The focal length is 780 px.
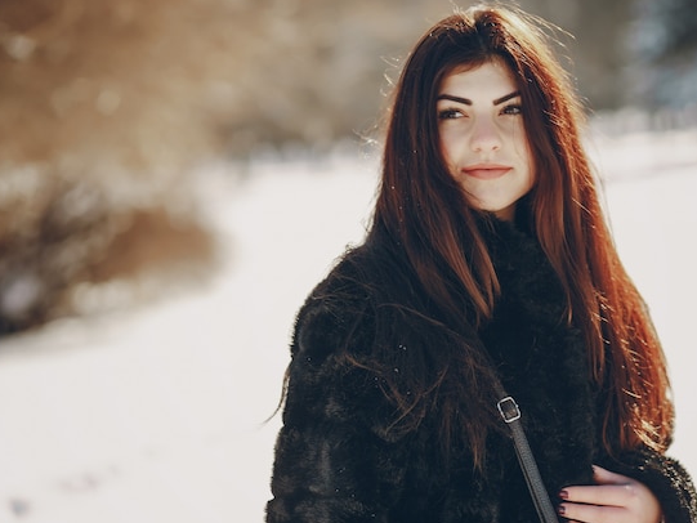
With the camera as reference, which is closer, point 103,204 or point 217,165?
point 103,204

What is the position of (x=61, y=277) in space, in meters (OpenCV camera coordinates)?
(-3.95, 0.22, 10.81)

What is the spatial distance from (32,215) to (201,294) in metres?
2.62

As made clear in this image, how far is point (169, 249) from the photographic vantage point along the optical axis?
38.0ft

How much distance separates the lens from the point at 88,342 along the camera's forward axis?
9317 mm

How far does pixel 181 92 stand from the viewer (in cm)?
940

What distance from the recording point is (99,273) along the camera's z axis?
11.0 meters

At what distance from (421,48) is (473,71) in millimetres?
127

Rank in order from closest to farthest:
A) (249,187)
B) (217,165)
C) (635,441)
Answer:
(635,441) < (217,165) < (249,187)

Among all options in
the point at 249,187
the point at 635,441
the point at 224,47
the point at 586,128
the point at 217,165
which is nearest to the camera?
the point at 635,441

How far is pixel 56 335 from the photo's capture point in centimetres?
1009

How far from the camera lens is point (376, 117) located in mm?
2261

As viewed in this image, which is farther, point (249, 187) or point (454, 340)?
point (249, 187)

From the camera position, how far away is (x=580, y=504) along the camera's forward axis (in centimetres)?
161

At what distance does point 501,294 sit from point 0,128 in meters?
7.13

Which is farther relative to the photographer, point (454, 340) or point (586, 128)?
point (586, 128)

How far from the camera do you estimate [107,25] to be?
770 centimetres

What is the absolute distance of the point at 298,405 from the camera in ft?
4.90

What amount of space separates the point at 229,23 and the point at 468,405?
8.30 m

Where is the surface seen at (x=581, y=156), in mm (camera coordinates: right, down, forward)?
(583, -262, 1932)

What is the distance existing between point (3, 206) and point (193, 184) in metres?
2.89

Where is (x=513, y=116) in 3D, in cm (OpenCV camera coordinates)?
(37, -33, 174)

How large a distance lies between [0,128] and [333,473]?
7233mm
